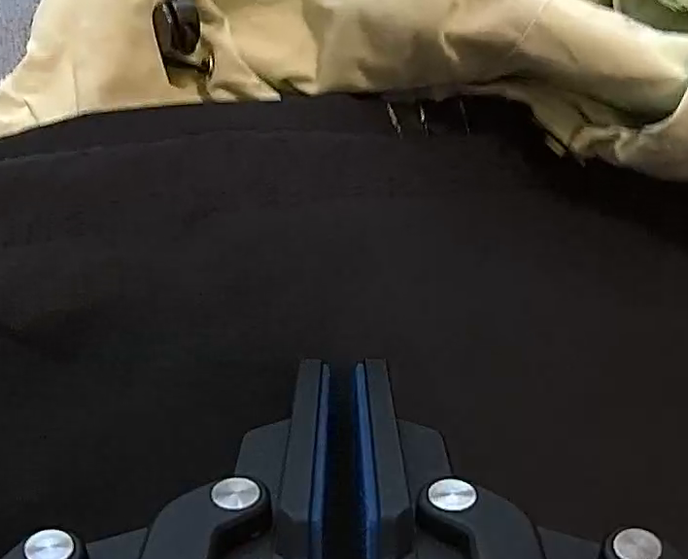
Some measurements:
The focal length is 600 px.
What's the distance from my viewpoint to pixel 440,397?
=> I'd estimate 0.145 m.
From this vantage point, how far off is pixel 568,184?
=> Approximately 0.180 m.
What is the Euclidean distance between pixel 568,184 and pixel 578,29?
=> Looks like 0.053 m.
